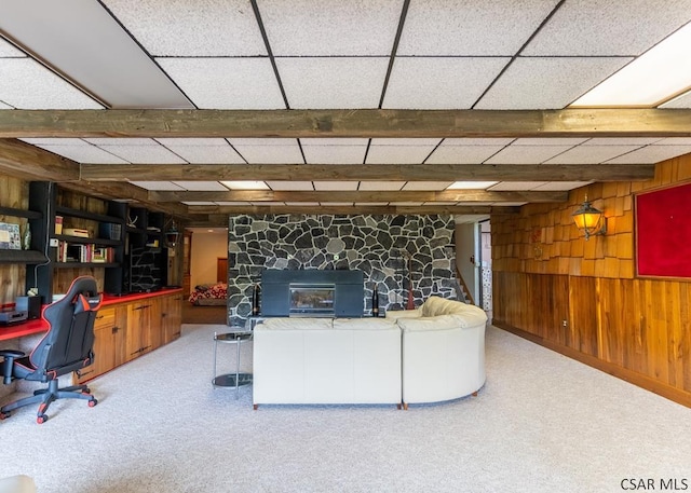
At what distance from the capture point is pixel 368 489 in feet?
7.38

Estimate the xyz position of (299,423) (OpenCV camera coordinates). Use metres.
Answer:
(-0.38, 1.45, 3.16)

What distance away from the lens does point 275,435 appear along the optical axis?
295 centimetres

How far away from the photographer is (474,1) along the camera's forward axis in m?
1.64

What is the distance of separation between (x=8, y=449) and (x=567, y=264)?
650cm

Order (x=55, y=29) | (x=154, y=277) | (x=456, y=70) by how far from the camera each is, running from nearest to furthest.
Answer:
(x=55, y=29) → (x=456, y=70) → (x=154, y=277)

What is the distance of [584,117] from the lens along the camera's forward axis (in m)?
2.80

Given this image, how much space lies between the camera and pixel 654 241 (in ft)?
13.5

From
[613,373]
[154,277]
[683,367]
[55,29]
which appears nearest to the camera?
[55,29]

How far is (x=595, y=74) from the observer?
2.28 meters

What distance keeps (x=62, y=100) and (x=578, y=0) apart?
3095mm

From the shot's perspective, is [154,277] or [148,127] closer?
[148,127]

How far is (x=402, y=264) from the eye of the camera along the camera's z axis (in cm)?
793

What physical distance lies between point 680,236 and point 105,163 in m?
6.07

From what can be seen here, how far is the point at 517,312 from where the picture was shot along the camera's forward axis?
7199 mm

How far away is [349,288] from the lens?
7.73 m

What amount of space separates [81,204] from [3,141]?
226cm

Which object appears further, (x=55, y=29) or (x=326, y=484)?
(x=326, y=484)

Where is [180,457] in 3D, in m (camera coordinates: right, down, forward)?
(-1.12, 1.43, 2.61)

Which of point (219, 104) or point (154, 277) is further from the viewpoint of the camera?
point (154, 277)

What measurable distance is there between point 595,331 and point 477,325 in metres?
2.37

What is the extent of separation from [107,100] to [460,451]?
3474mm

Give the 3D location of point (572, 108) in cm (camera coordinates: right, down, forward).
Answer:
(164, -100, 279)
